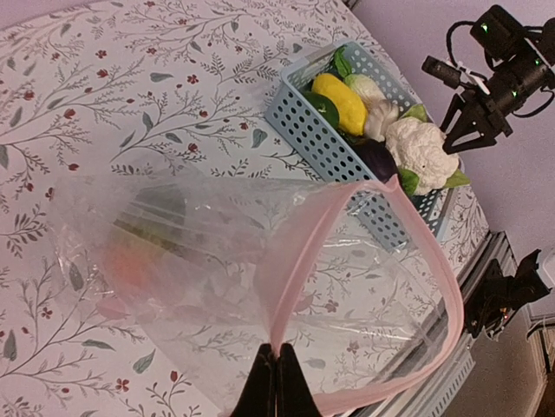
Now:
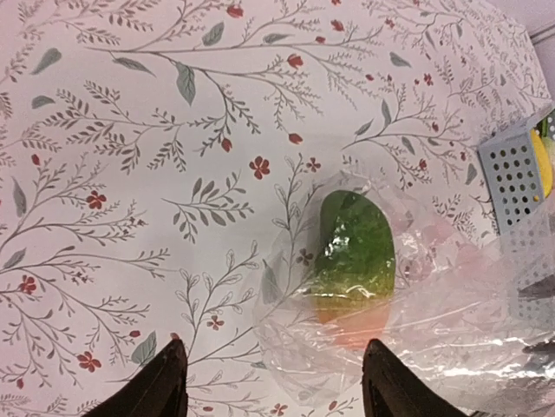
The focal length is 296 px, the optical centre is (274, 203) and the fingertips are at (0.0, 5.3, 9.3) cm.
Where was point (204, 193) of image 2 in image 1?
[21, 222]
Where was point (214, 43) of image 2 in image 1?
[17, 123]
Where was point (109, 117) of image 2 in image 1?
out of view
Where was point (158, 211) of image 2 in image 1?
out of view
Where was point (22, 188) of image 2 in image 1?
out of view
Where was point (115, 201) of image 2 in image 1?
out of view
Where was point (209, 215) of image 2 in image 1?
[26, 236]
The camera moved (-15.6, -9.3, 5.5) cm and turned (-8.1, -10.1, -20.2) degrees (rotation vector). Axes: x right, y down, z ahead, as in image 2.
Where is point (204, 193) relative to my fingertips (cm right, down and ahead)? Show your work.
In image 1: (21, 222)
Lens distortion: too large to triangulate
Depth: about 21.4 cm
Right of the camera: about -5.2 cm
Down from the camera: about -0.8 cm
Offset = (right, down, depth) - fingertips = (-5.2, -0.8, 21.4) - (0.0, 5.3, 9.3) = (-5.2, -6.1, 12.1) cm
Between the fingers? no
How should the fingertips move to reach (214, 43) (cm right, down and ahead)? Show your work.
In image 1: (17, 123)
Lens distortion: too large to triangulate
Depth: about 22.4 cm
Right of the camera: about -5.1 cm
Down from the camera: about -13.6 cm
Offset = (right, down, depth) - fingertips = (-5.1, -13.6, 22.4) - (0.0, 5.3, 9.3) = (-5.1, -18.9, 13.1) cm
Between the fingers? no
